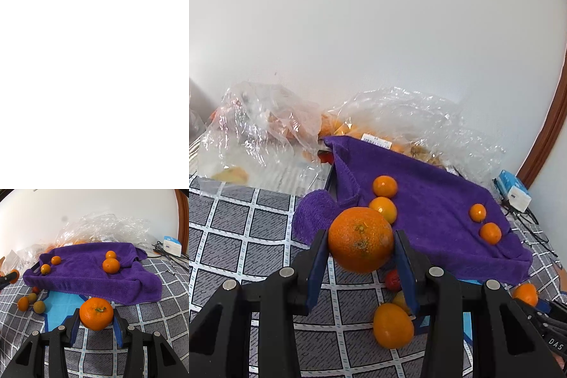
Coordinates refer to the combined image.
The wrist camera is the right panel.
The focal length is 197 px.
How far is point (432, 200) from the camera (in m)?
0.315
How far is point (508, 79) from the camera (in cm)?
39.3
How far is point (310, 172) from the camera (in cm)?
26.7
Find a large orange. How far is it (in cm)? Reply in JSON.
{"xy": [361, 239], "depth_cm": 10.2}
